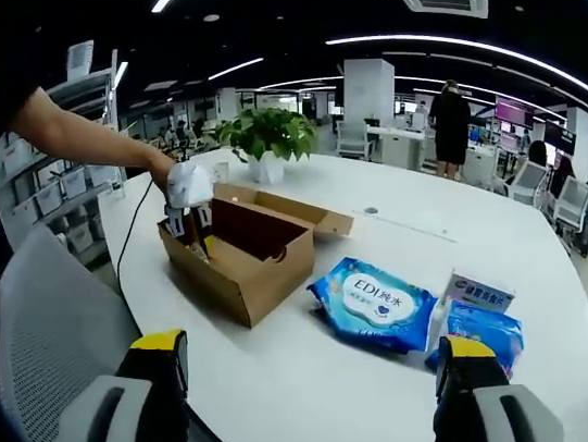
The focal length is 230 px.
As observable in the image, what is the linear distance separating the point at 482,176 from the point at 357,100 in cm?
378.8

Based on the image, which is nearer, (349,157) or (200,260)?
(200,260)

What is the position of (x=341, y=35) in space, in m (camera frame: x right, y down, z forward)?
(0.821, -3.570, 3.276)

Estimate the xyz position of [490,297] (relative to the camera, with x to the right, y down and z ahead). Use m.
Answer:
(0.291, 0.113, 0.235)

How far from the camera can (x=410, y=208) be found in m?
0.624

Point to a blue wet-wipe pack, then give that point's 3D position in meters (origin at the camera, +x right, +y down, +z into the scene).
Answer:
(373, 299), at (0.108, 0.109, 0.290)

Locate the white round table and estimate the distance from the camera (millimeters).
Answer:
[313, 395], 204 millimeters

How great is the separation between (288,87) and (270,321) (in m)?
6.238

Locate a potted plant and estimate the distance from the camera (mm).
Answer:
[267, 132], 775 mm

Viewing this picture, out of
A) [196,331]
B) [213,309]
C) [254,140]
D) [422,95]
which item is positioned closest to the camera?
[196,331]

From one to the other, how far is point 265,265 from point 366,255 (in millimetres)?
234

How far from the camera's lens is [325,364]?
0.242m

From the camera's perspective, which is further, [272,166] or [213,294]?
[272,166]

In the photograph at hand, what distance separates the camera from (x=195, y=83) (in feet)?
16.465

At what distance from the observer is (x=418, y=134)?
297.7cm

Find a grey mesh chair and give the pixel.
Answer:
(47, 319)

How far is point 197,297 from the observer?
354 mm

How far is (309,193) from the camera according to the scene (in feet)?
2.524

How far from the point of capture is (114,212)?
2.530 ft

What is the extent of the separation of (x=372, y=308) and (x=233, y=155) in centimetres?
150.7

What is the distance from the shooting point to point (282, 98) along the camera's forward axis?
5.485 m
